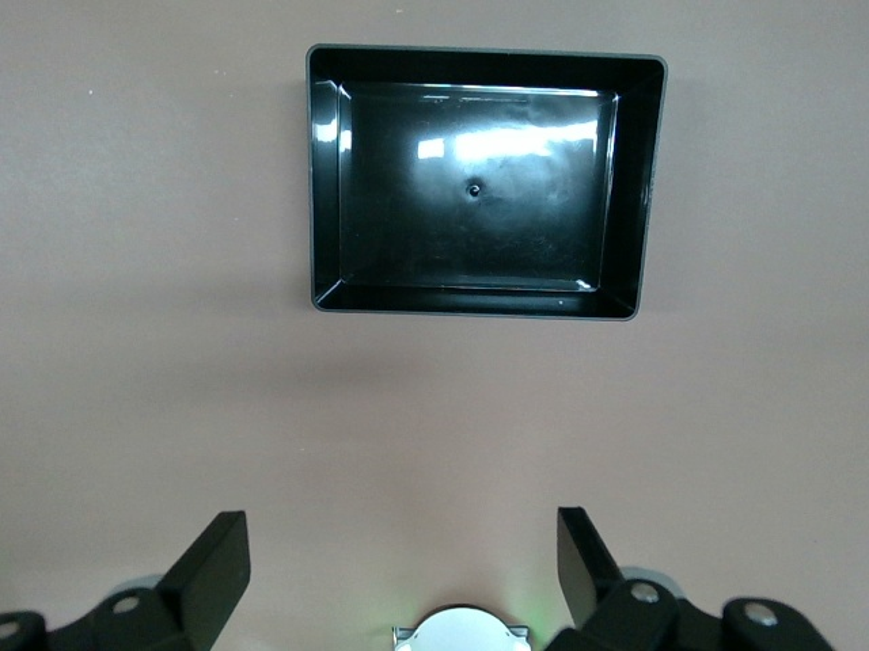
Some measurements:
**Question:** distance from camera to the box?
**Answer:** about 54.3 cm

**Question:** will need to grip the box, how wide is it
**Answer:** about 32.9 cm

